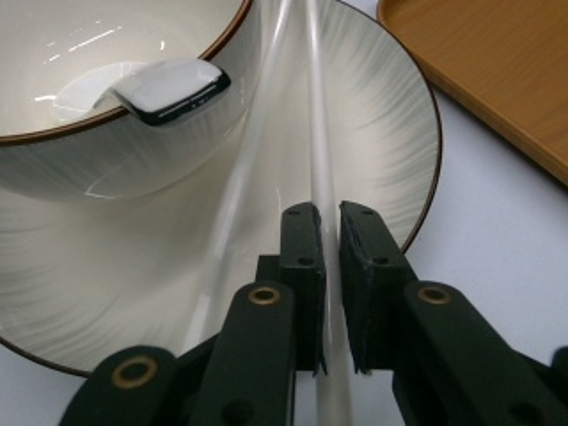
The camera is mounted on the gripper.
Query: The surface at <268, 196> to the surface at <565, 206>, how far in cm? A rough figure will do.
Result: 11
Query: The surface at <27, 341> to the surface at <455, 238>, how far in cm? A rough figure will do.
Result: 14
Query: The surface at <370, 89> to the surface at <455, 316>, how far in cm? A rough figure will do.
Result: 12
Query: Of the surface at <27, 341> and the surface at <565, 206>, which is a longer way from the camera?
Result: surface at <565, 206>
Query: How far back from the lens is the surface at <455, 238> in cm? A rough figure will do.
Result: 14
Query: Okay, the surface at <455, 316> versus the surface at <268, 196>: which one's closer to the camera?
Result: surface at <455, 316>
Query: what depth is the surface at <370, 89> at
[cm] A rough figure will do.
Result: 16
